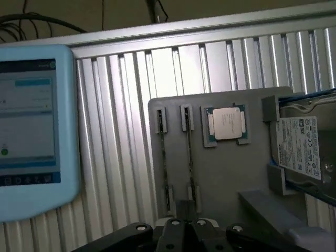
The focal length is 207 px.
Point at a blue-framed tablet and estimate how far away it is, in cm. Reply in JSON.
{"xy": [31, 131], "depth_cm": 27.1}
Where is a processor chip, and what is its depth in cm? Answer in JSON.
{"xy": [227, 123], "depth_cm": 28.1}
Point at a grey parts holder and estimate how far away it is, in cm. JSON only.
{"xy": [226, 173], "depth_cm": 29.5}
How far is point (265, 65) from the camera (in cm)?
30.0
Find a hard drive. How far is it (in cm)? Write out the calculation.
Location: (302, 147)
Opposite edges: (304, 95), (304, 192)
Apparent span = 192 − 95 = 97 px
Physical span ≈ 10.7 cm
Distance from the camera = focal length × physical span ÷ apparent span = 207 × 10.7 ÷ 97 = 22.8 cm
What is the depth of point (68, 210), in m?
0.303
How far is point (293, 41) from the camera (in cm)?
30.0
